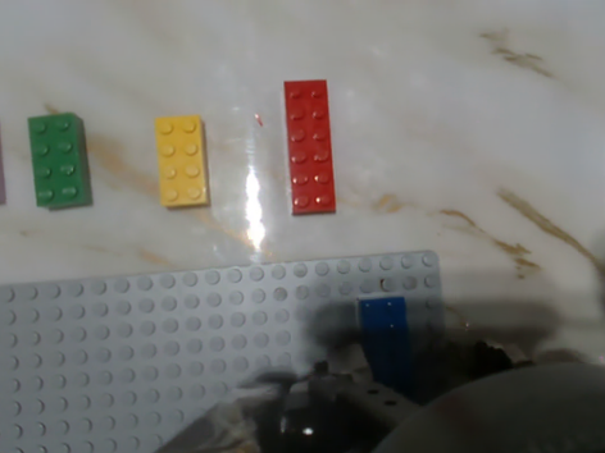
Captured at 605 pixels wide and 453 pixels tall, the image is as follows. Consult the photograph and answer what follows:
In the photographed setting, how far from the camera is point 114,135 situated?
0.716ft

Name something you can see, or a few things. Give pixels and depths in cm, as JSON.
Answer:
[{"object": "blue brick", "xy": [385, 324], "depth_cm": 20.6}, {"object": "yellow brick", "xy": [180, 160], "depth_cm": 21.0}, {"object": "long red brick", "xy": [305, 129], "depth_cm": 21.4}, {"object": "baseplate", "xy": [94, 353], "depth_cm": 21.0}, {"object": "green brick", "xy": [59, 158], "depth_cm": 20.9}]

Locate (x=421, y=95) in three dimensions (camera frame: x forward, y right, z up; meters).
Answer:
(0.223, 0.046, 0.051)

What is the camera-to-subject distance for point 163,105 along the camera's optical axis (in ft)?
0.721

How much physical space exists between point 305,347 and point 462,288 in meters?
0.063

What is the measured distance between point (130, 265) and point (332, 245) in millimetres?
75

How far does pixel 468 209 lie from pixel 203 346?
11.2 cm

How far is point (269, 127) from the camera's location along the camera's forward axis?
0.220 metres

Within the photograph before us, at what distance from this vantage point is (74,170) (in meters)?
0.208

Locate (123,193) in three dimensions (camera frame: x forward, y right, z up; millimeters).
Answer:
(217, -66, 12)

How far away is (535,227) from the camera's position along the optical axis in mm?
221

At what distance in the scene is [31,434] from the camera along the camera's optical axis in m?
0.207

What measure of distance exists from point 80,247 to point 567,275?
0.183 meters

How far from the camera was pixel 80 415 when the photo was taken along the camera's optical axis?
0.209 metres

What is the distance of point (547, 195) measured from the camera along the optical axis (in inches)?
8.72
